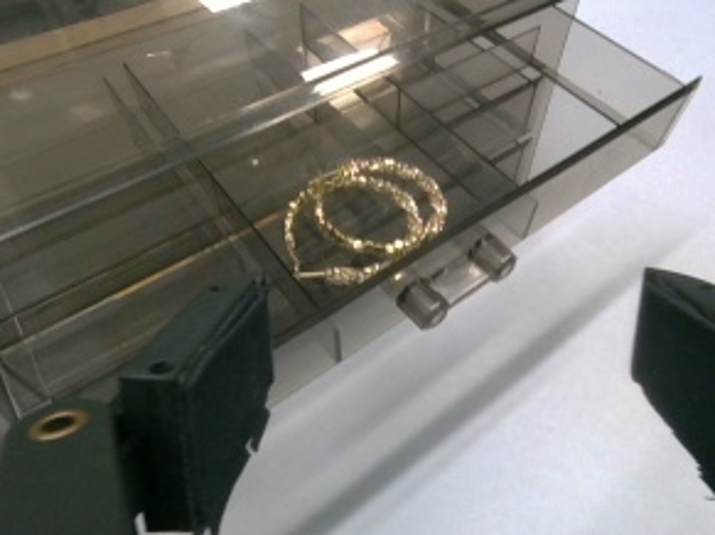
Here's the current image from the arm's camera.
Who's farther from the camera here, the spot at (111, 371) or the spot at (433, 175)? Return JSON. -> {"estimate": "spot at (433, 175)"}
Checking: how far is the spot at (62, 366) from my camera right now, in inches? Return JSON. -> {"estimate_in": 6.7}
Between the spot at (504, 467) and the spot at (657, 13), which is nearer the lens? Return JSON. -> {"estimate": "spot at (504, 467)"}
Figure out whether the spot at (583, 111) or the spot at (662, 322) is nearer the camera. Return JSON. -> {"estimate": "spot at (662, 322)"}
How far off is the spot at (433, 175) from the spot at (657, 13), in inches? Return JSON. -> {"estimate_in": 11.9}
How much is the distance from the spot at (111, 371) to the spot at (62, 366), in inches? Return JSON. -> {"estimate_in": 0.6}
